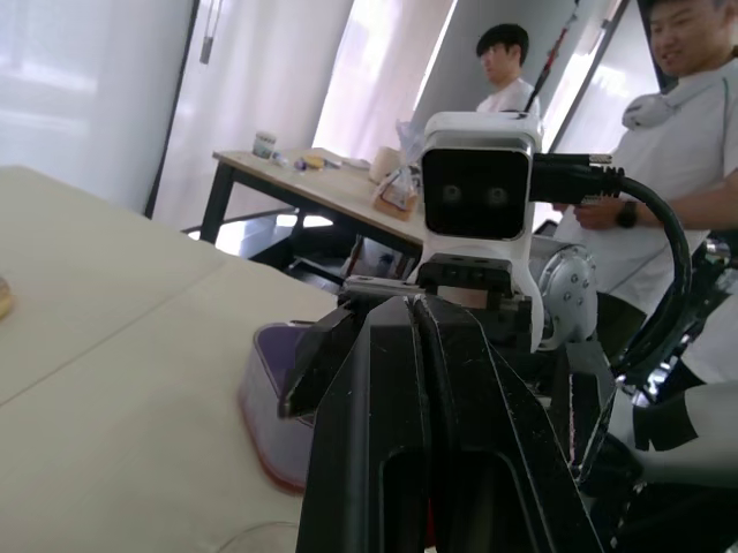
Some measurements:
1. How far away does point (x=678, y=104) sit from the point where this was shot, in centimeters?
About 98.2 centimeters.
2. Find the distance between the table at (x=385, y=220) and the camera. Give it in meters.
About 1.360 meters.
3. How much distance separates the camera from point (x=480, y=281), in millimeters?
About 178 millimeters.
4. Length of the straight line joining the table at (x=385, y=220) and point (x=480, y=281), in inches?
About 47.0 inches.
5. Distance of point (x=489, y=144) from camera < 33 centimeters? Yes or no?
Yes.
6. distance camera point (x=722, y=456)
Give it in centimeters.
About 29.1 centimeters.
